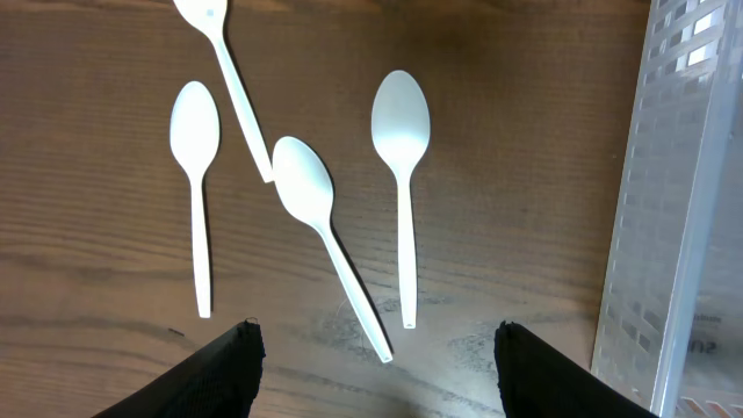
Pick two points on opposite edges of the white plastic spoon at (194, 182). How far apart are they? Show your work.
Real size ≈ 14.1 cm
Opposite edges: (194, 81), (194, 279)
Apparent size = 279 - 81 = 198 px
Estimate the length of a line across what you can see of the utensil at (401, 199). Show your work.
Real size ≈ 15.4 cm
Opposite edges: (401, 71), (401, 304)
Apparent size = 304 - 71 = 233 px
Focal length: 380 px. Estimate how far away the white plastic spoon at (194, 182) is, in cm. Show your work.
Depth = focal length · real size / apparent size = 380 · 14.1 / 198 = 27.1 cm
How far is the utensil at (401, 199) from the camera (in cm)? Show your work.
Depth = focal length · real size / apparent size = 380 · 15.4 / 233 = 25.1 cm
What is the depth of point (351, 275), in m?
0.260
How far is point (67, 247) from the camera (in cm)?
29.0
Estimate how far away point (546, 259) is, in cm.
24.1
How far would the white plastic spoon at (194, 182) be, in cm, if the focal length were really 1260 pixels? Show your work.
Depth = focal length · real size / apparent size = 1260 · 14.1 / 198 = 89.7 cm
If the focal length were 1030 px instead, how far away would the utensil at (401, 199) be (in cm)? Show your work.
Depth = focal length · real size / apparent size = 1030 · 15.4 / 233 = 68.1 cm
